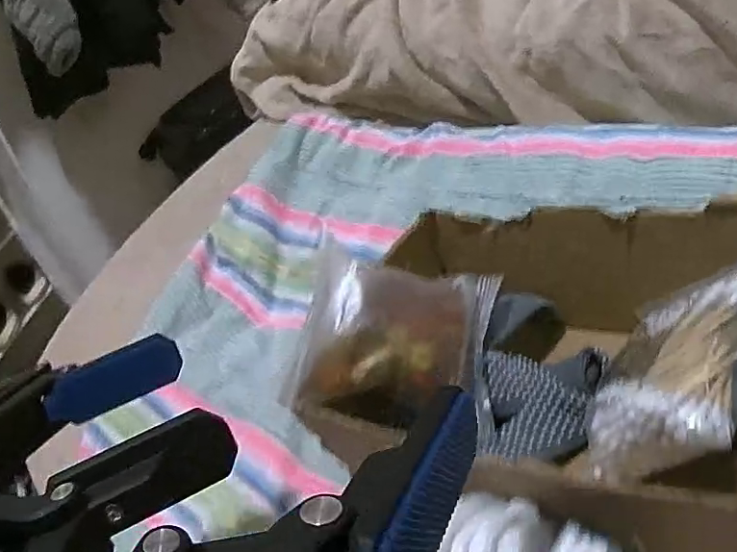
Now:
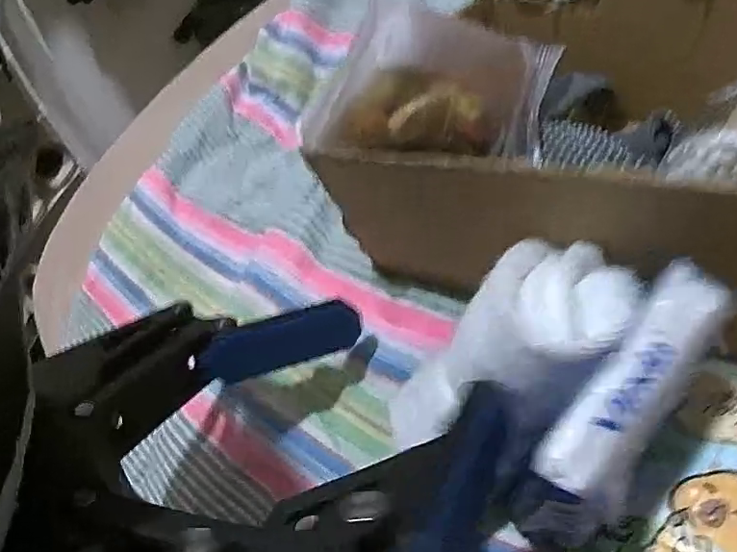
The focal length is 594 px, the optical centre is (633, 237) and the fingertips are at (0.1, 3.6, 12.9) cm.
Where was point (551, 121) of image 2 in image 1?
[495, 353]
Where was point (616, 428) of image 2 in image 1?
out of view
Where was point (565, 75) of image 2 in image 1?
[505, 299]
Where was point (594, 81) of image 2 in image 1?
[532, 301]
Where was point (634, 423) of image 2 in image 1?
out of view
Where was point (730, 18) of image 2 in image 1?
[651, 246]
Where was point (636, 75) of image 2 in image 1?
[571, 292]
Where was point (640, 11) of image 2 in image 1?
[569, 234]
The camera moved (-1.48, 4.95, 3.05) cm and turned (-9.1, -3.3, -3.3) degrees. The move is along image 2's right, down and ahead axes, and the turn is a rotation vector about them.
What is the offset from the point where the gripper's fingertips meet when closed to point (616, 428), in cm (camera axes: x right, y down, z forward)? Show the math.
Match in image 1: out of view, so can't triangulate
Depth by eye ≈ 10.8 cm
Right of the camera = (x − centre x) × depth ÷ focal length = (616 − 633) × 10.8 ÷ 594 = -0.3 cm
Down from the camera = (y − centre y) × depth ÷ focal length = (428 − 237) × 10.8 ÷ 594 = 3.5 cm
From the fingertips = (right, down, depth) − fingertips = (-0.3, 3.5, 10.8) − (0.1, 3.6, 12.9) = (-0.4, -0.1, -2.1) cm
If I closed now, would that point be between the fingertips? yes
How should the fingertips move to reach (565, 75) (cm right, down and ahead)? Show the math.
Match in image 1: (505, 299)
Lens distortion: small
With the camera's turn undone = (505, 299) rotated by (9.1, 3.3, 3.3) degrees = (540, 198)
Shift in y = 198 − 75 = 123 px
Pixels from centre = 198 − 237 = -39 px
Depth = (focal length × move down − pixels from centre × move ahead) ÷ shift = (594 × 4.95 − (-39) × 3.05) ÷ 123 = (2940.3 − (-118.95)) ÷ 123 = 3059.25 ÷ 123 = 24.9 cm
Right of the camera ≈ -3.0 cm
Down from the camera ≈ -7.0 cm
From the fingertips = (right, down, depth) − fingertips = (-3.0, -7.0, 24.9) − (0.1, 3.6, 12.9) = (-3.1, -10.6, 12.0) cm
If I closed now, would that point be between the fingertips? no
